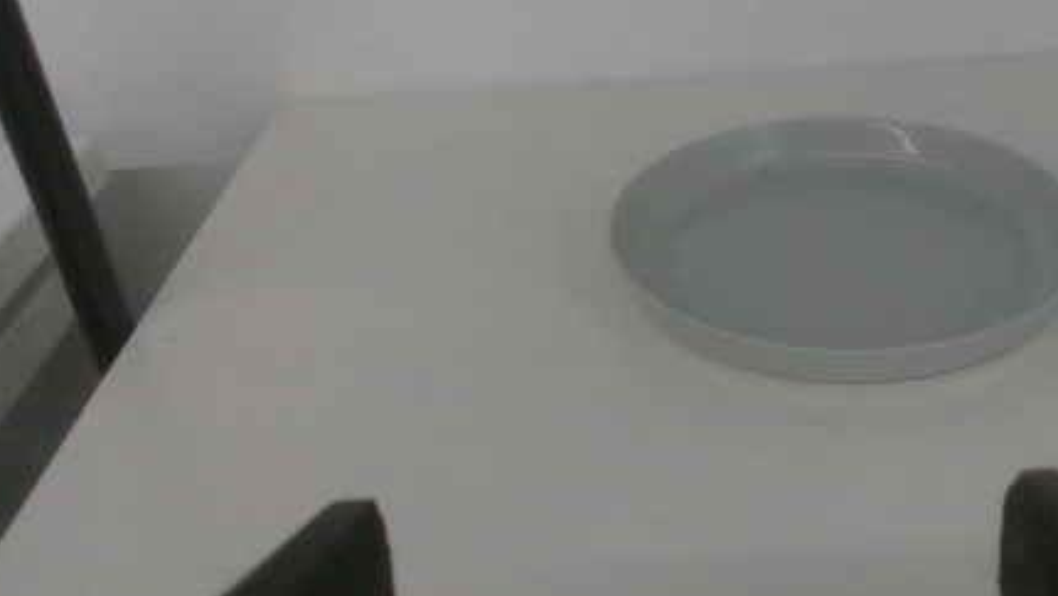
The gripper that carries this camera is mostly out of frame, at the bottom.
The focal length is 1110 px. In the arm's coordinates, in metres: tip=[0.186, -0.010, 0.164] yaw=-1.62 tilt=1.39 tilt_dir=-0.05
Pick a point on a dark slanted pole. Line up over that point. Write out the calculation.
Dark slanted pole: at (6, 82)
Spot straight below the gripper: below the image
Offset right in the image ~ -0.233 m
Offset up in the image ~ 0.281 m
Image right, in the arm's axes = (cos(yaw), sin(yaw)) = (cos(-1.62), sin(-1.62)) = (-0.049, -0.999)
Image up, in the arm's axes = (-sin(yaw), cos(yaw)) = (0.999, -0.049)
Move = offset right * image right + offset up * image up = -0.233 * (-0.049, -0.999) + 0.281 * (0.999, -0.049) = (0.292, 0.219) m
Target = tip + move = (0.186, -0.010) + (0.292, 0.219) = (0.478, 0.209) m
Length of the move = sqrt(0.292**2 + 0.219**2) = 0.365 m
Lined up before the move (within 0.02 m)? 0.365 >= 0.02, so no
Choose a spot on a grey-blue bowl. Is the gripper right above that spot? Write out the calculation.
Grey-blue bowl: at (850, 242)
Spot straight below the gripper: below the image
Offset right in the image ~ 0.070 m
Offset up in the image ~ 0.320 m
Image right, in the arm's axes = (cos(yaw), sin(yaw)) = (cos(-1.62), sin(-1.62)) = (-0.049, -0.999)
Image up, in the arm's axes = (-sin(yaw), cos(yaw)) = (0.999, -0.049)
Move = offset right * image right + offset up * image up = 0.070 * (-0.049, -0.999) + 0.320 * (0.999, -0.049) = (0.316, -0.086) m
Target = tip + move = (0.186, -0.010) + (0.316, -0.086) = (0.502, -0.096) m
Length of the move = sqrt(0.316**2 + (-0.086)**2) = 0.327 m
Lined up (within 0.02 m)? 0.327 >= 0.02, so no
